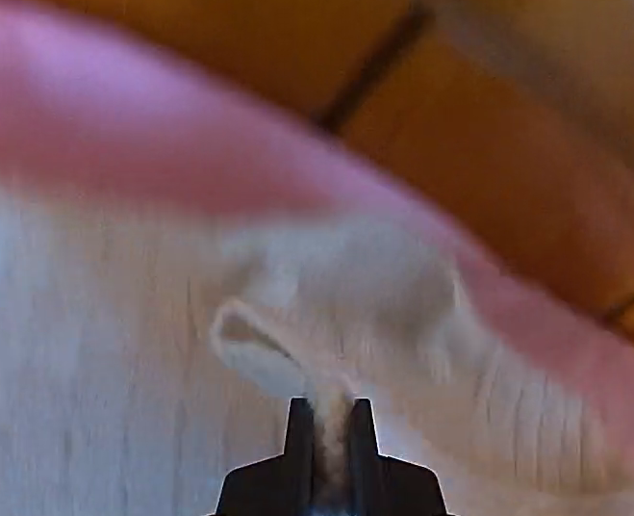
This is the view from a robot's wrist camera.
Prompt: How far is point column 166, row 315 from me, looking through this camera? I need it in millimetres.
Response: about 225 millimetres

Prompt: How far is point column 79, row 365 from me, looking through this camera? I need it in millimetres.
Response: about 192 millimetres

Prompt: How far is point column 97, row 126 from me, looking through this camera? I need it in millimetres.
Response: about 257 millimetres

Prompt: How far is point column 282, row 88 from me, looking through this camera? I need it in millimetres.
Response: about 424 millimetres

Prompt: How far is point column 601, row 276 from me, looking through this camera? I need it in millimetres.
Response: about 596 millimetres

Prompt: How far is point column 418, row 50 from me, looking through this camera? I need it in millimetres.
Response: about 408 millimetres

